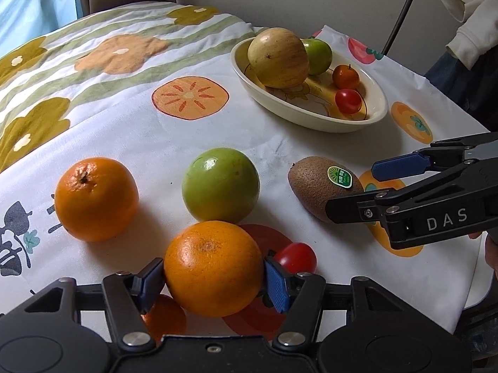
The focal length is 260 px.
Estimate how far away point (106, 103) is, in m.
0.524
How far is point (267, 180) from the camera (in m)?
0.219
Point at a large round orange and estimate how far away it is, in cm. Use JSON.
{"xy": [96, 195], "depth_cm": 15.1}
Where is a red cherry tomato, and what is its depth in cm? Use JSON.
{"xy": [348, 100], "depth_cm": 25.4}
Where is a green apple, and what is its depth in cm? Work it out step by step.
Position in the image: (221, 181)
Edges: (182, 182), (259, 187)
Size in pixels = √((259 − 182)² + (187 − 182)²) = 77 px
Actual size ≈ 5.2 cm
Depth = focal length × actual size / size in pixels = 260 × 5.2 / 77 = 17.6 cm
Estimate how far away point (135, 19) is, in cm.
81.0
